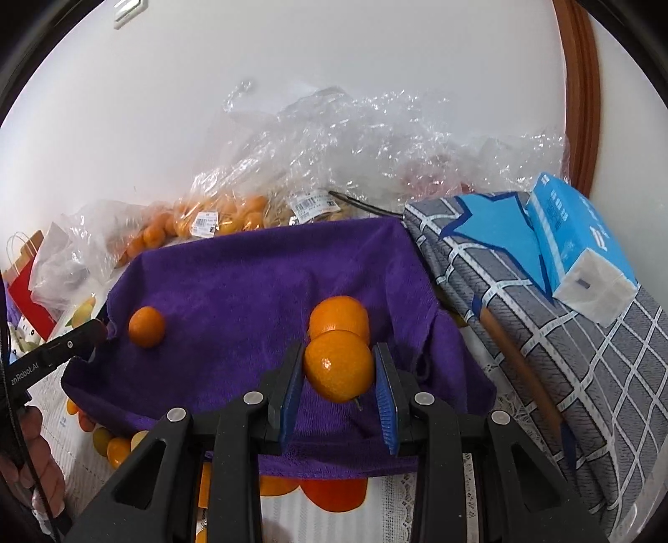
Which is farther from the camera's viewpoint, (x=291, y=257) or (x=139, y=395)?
(x=291, y=257)

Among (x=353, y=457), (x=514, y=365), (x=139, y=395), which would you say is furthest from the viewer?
(x=139, y=395)

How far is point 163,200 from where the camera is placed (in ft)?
1.309

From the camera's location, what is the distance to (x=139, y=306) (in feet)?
0.771

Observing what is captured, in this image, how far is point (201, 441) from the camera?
0.061 metres

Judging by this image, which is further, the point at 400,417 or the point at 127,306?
the point at 127,306

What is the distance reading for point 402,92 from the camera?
0.976 ft

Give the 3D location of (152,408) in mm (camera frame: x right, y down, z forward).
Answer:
(-145, 98, 144)

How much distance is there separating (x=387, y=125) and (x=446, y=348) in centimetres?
30.6

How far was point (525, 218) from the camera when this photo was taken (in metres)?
0.228

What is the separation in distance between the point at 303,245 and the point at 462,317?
0.541 feet

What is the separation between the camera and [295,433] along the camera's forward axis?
5.27 inches

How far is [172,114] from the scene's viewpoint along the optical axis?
0.996 ft

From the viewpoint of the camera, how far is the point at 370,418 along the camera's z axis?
13.5 cm

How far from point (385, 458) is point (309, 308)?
133 millimetres

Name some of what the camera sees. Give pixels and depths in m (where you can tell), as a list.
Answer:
- blue tissue pack (580,247)
- orange (339,364): 0.100 m
- folded grey checked cloth (564,334)

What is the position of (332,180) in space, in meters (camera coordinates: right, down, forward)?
(-0.007, -0.131, 0.307)

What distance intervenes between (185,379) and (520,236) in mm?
328
